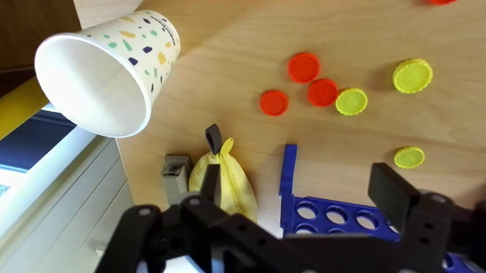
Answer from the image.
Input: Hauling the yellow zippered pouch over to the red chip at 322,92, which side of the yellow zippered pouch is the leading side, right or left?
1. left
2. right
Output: 2
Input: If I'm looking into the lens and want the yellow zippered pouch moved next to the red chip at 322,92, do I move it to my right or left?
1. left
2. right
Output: 1
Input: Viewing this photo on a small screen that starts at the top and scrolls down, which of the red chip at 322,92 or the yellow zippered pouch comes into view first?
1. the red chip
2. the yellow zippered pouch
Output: 1
